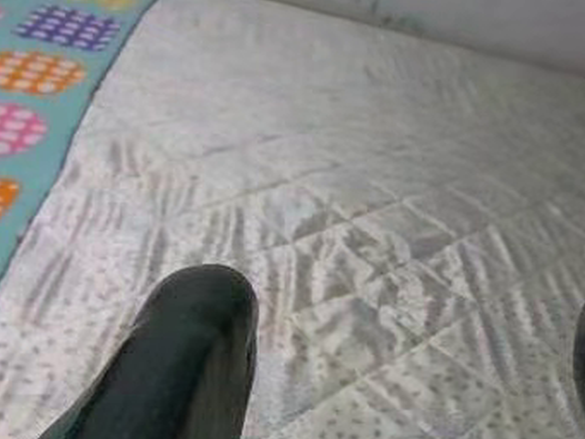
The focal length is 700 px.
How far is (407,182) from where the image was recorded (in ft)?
2.947

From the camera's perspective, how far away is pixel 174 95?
963mm

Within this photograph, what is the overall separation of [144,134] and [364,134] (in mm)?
301

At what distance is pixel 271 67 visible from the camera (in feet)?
3.636

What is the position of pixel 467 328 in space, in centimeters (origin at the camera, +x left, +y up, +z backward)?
(-17.3, -10.7, -67.3)

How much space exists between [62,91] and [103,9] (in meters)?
0.281

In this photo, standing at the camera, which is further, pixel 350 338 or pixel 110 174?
pixel 110 174

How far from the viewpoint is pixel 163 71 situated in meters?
1.014

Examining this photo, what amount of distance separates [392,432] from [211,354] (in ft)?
1.641

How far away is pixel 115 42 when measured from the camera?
1.052m

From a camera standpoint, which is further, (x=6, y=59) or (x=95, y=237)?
(x=6, y=59)

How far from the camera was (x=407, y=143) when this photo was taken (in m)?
0.991

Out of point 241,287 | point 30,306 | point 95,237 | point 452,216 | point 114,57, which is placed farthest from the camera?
point 114,57

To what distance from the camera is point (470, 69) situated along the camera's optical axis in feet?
4.341

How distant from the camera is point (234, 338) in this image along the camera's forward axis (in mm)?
89

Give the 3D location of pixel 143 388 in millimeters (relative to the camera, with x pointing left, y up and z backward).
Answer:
(14, -17, -69)

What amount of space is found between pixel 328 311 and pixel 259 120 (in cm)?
37.5

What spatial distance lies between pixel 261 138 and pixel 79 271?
34.7cm

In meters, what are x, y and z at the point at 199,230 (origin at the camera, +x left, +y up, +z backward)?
(0.091, -0.012, -0.726)

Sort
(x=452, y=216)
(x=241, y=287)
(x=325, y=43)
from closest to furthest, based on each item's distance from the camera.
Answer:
(x=241, y=287)
(x=452, y=216)
(x=325, y=43)

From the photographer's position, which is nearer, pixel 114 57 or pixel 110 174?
pixel 110 174

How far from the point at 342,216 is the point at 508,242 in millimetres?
207

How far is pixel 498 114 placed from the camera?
1164mm
